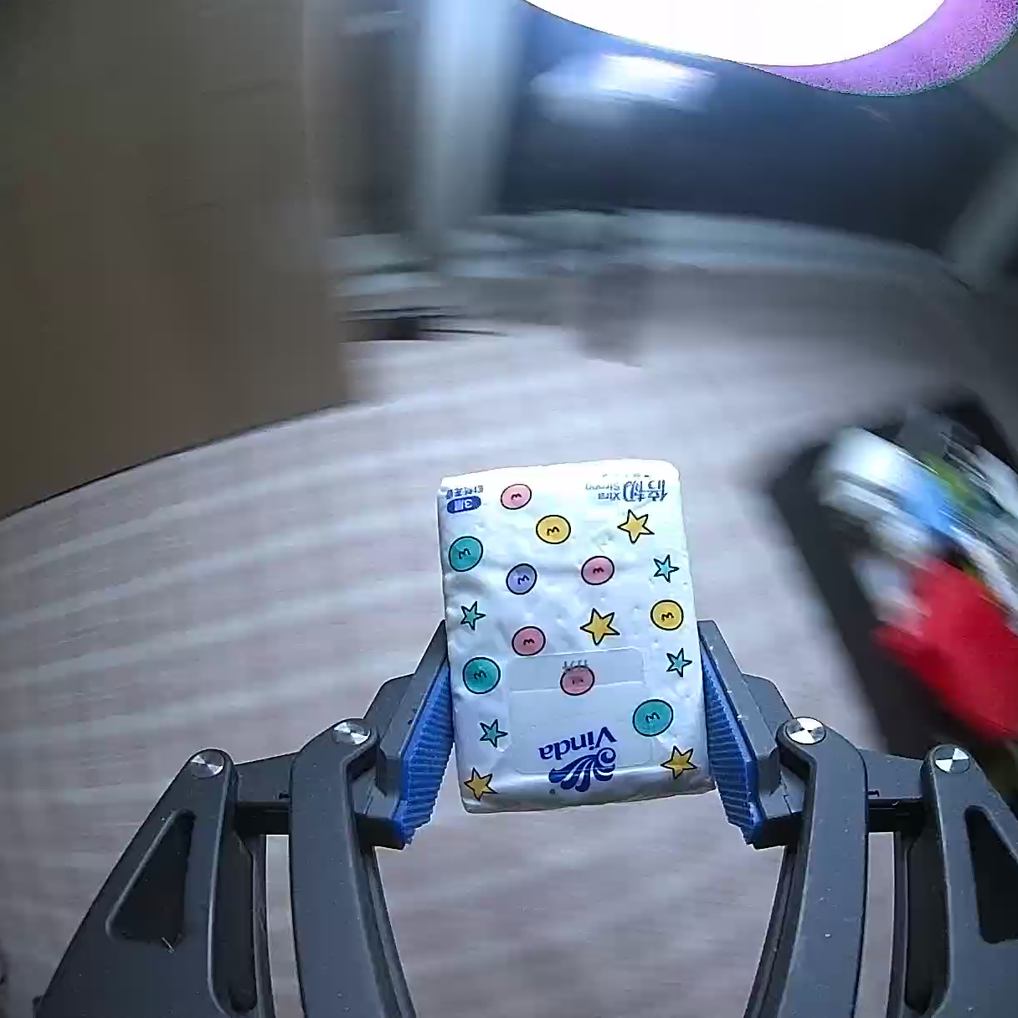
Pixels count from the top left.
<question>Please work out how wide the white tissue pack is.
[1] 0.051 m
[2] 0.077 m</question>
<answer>[1] 0.051 m</answer>
